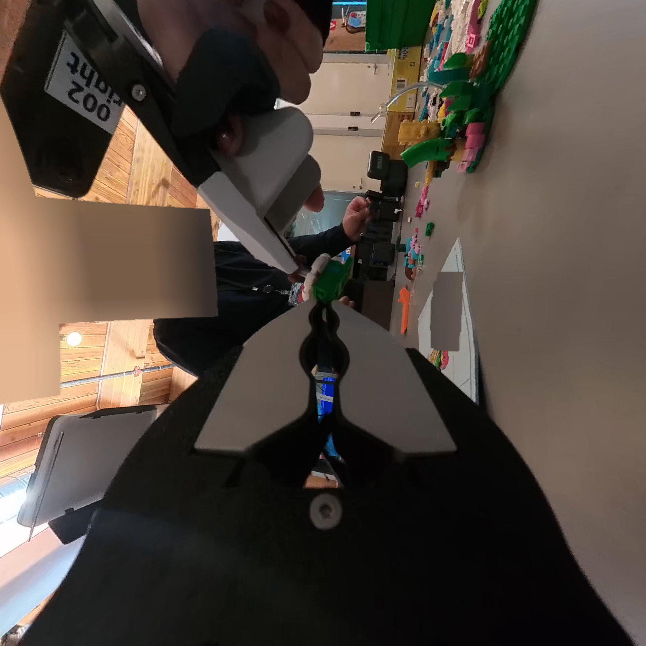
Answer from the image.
**Along the viewing direction, how far away is point (595, 302) in cm? No need to be exact. Return JSON.**
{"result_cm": 10}

**I'm trying to tell which is farther from the camera, point (521, 264) or point (487, 9). Return JSON.**
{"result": "point (487, 9)"}

**How far from the camera would you say point (68, 29) is in cm? No need to be exact. Return JSON.**
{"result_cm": 12}

**Give an estimate of the distance between point (68, 29) and point (595, 302). Measure in cm. No need to be exact. Return JSON.**
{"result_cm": 24}

**Give me the direct distance from point (521, 264) to point (154, 365). Measure in cm. No need to be exact. Return JSON.**
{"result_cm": 444}

**What's the depth of point (194, 434) in this frame in cm? No need to be exact. Return JSON.**
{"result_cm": 7}

